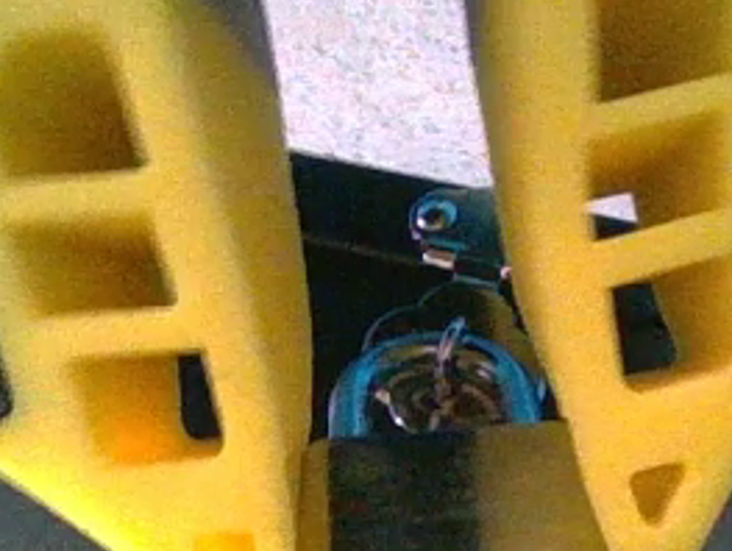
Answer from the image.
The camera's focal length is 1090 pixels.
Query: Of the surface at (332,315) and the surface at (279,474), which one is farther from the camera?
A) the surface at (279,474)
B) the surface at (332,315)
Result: B) the surface at (332,315)
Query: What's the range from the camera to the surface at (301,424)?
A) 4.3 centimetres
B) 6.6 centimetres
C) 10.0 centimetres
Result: C) 10.0 centimetres
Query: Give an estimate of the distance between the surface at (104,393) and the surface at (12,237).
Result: 1.5 centimetres
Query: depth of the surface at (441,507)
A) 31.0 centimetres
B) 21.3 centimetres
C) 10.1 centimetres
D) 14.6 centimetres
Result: C) 10.1 centimetres
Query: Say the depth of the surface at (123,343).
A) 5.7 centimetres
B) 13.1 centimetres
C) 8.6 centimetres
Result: C) 8.6 centimetres
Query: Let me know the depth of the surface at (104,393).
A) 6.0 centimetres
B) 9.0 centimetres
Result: B) 9.0 centimetres
